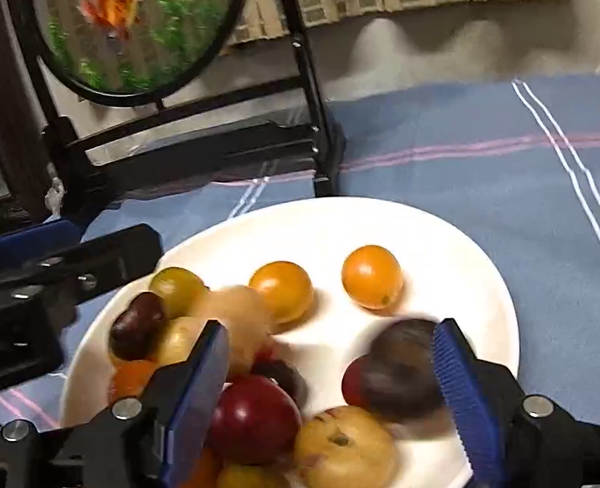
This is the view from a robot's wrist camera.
### Going by depth from the camera, is the surface at x=259, y=400 the nearer one relative to the surface at x=226, y=14?
Yes

### the surface at x=177, y=187 further than 30 cm from cam
Yes

### Report the depth value at the surface at x=522, y=148. (Unit: centimeters) No need to be exact. Digits only.
31

### Would you say the surface at x=236, y=304 is behind the surface at x=155, y=445, depth-wise, from the camera's view?
Yes

### How far apart, point to point, are the surface at x=155, y=445 and the surface at x=522, y=148? (Unit: centimeters) No need to be exact. Digits only.
35

### What depth would a depth sensor at the camera report for the surface at x=220, y=273? (Unit: centimeters) No need to be exact. Digits only.
30

